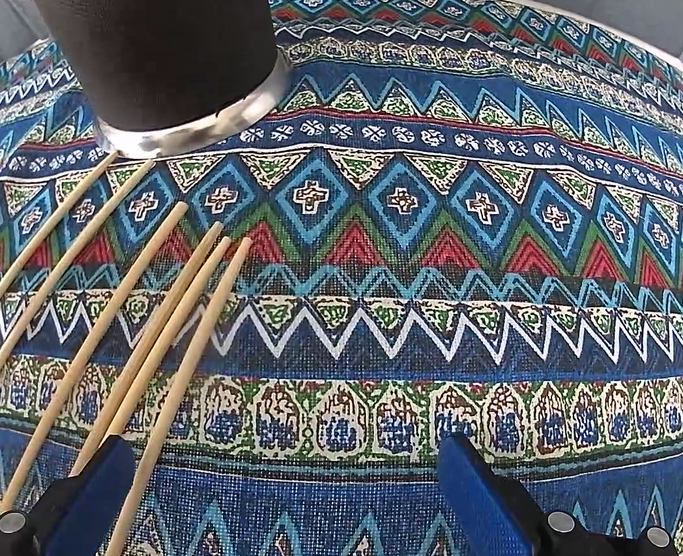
Camera-to-point at (582, 134) range, in metres? Roughly is fine. Leave out the unit.
0.19
How far does the camera sit from the point at (242, 143), in metres? Roughly is fine. Leave out the unit.
0.18
At what distance from the camera does the point at (413, 59) appear, in metres? Roughly is fine. Leave out the unit.
0.22
Tell me the distance between the camera and the point at (2, 244). In metres, please. Roughly is fine. Leave out the unit.
0.15
Now find how far the point at (413, 59) is from the point at (582, 134). In metres, please. Roughly is fine. Leave out the unit.
0.11
dist the point at (2, 244) to the point at (68, 292), in metres? Roughly is fine. Leave out the unit.
0.07
Which one is closer to the lens, the point at (68, 292) or the point at (33, 143), in this image?
point at (68, 292)
Say the depth of the point at (223, 500). In metres, please. Roughly is fine. Leave out the unit.
0.11
